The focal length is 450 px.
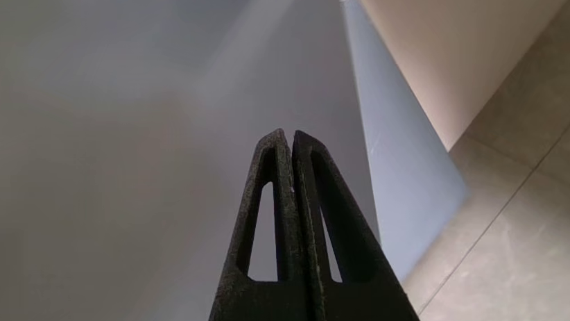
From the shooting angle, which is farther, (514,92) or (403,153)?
(514,92)

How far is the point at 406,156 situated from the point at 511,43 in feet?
1.44

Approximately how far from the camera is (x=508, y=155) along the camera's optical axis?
1215mm

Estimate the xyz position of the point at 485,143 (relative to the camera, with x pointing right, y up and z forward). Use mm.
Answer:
(534, 46, 1253)

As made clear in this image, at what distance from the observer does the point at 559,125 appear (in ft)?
3.89

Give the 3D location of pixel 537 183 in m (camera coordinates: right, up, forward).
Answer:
(0.619, -0.058, 1.157)

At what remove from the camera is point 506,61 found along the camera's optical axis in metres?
1.13

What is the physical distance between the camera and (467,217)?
1204mm

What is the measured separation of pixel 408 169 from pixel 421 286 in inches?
16.23

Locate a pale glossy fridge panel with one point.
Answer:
[83,151]

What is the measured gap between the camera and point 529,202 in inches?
45.30

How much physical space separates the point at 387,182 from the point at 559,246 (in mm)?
493

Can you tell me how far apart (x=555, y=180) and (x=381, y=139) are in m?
0.59

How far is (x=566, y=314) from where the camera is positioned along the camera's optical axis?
3.374 feet

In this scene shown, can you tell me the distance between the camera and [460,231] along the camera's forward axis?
120.0cm

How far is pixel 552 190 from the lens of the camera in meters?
1.14
